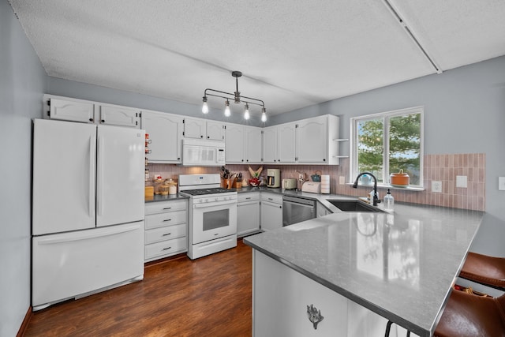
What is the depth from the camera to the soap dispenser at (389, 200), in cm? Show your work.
Edge pixels: (389, 188), (389, 209)
Real size parallel to the image plane ≈ 22.5 cm
Size in pixels = 209 − 188 = 21 px
Focal length ≈ 220 px
Distance = focal length × real size / size in pixels = 220 × 22.5 / 21 = 235.7 cm
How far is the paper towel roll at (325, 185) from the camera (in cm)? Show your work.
Edge pixels: (325, 174), (325, 193)
Real size parallel to the image plane ≈ 31.6 cm
Size in pixels = 193 − 174 = 19 px
Distance = focal length × real size / size in pixels = 220 × 31.6 / 19 = 365.9 cm
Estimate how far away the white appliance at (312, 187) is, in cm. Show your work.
Edge pixels: (302, 186), (320, 188)
Real size parallel to the image plane ≈ 31.4 cm
Size in pixels = √((320 − 302)² + (188 − 186)²) = 18 px
Distance = focal length × real size / size in pixels = 220 × 31.4 / 18 = 383.8 cm
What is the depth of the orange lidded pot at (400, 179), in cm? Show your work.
Edge pixels: (389, 178), (409, 178)
Real size parallel to the image plane ≈ 23.9 cm
Size in pixels = 409 − 389 = 20 px
Distance = focal length × real size / size in pixels = 220 × 23.9 / 20 = 262.9 cm
